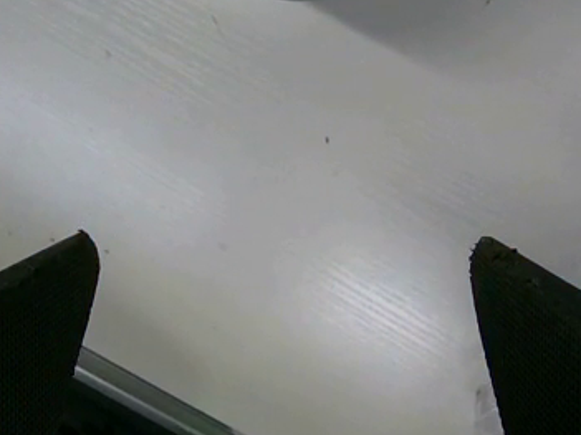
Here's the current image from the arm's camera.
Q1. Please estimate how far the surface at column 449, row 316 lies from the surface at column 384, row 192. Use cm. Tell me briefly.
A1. roughly 9 cm

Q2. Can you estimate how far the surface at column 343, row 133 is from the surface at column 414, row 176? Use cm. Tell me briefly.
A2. The distance is about 5 cm.

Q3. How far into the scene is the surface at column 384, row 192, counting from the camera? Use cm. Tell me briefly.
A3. Depth: 40 cm.

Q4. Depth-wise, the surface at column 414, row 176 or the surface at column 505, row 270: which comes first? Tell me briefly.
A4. That's the surface at column 505, row 270.

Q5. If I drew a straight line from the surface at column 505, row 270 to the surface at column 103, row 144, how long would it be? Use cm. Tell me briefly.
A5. roughly 34 cm

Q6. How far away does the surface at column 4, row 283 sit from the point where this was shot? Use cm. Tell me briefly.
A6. It's about 11 cm away.

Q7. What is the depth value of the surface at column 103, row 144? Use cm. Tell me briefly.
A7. It's 42 cm away.

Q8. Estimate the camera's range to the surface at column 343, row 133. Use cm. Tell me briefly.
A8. Roughly 39 cm from the viewpoint.

